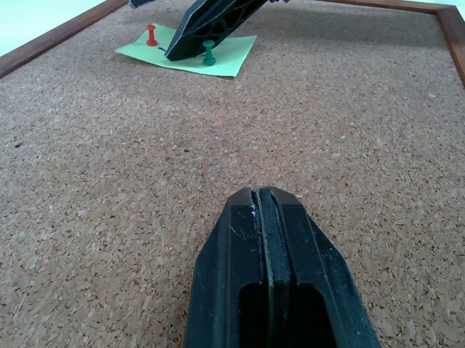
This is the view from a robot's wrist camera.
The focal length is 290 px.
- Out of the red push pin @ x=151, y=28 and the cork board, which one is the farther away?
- The red push pin
